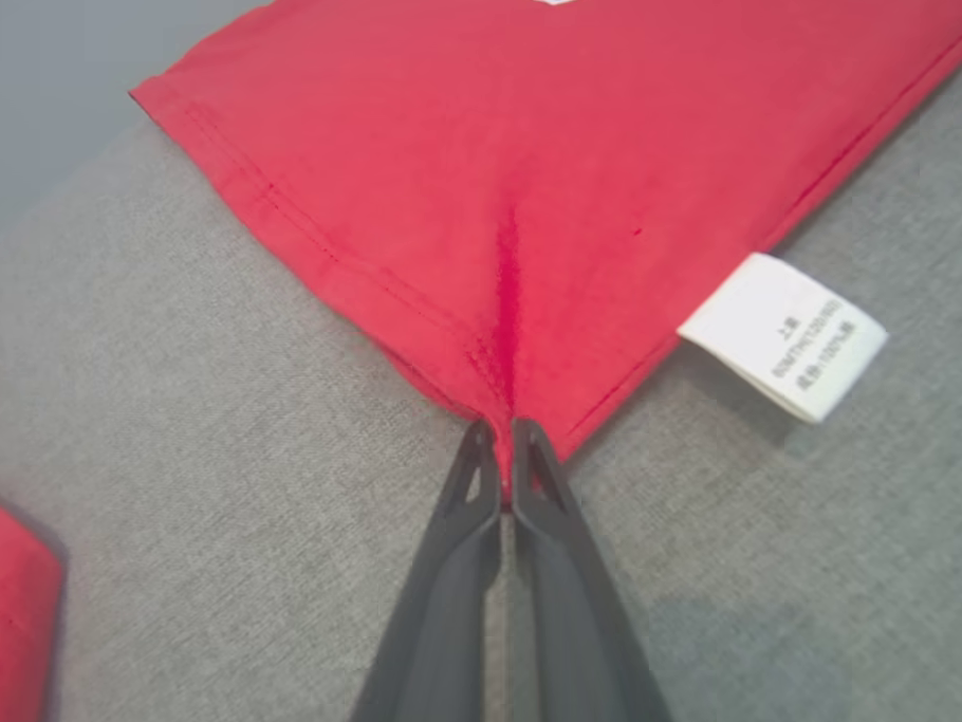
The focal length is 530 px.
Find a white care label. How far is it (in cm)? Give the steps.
Position in the image: (797, 340)
Edge pixels: (720, 287), (854, 381)
Apparent span = √((854 − 720)² + (381 − 287)²) = 164 px
True span ≈ 3.0 cm
Depth = focal length × true span ÷ apparent span = 530 × 3.0 ÷ 164 = 9.7 cm
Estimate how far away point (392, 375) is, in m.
0.140
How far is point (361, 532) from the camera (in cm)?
12.4
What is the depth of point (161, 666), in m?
0.121
